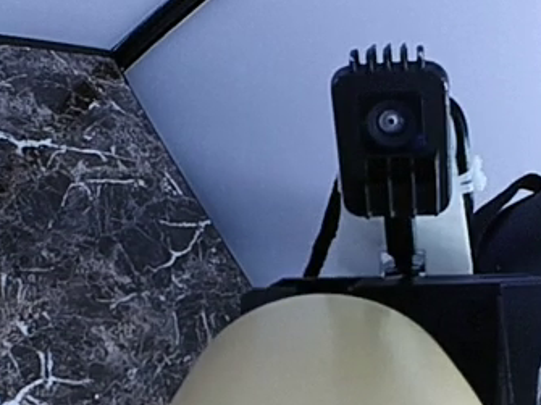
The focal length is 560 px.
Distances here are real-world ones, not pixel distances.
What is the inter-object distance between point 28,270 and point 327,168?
0.464 m

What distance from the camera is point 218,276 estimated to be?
72.1 centimetres

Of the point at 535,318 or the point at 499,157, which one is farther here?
the point at 499,157

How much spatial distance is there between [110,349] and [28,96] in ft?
1.002

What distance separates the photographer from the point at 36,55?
2.117 feet

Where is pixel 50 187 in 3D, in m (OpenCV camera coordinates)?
(-0.229, -0.017, 0.549)

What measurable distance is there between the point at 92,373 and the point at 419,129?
395 millimetres

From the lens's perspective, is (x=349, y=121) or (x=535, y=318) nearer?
(x=535, y=318)

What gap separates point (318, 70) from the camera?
2.583ft

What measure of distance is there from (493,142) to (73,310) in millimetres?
565

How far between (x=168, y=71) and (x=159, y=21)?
83 millimetres

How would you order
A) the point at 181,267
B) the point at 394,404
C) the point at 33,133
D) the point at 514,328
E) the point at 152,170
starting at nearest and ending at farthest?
the point at 394,404, the point at 514,328, the point at 33,133, the point at 181,267, the point at 152,170

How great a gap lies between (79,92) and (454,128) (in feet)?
2.017

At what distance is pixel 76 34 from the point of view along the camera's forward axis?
0.755 m

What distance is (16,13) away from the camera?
61.8 cm

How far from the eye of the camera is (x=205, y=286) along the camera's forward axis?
683 mm

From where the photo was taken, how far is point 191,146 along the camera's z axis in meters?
0.873

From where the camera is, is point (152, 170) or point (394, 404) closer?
point (394, 404)

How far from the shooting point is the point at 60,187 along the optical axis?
560 mm

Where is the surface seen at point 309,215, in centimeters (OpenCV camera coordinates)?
(5.7, 1.9, 81.7)

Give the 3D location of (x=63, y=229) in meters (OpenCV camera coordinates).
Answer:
(-0.208, 0.026, 0.531)

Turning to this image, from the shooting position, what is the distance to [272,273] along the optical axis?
85.0cm

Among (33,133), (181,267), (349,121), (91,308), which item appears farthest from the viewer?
(181,267)
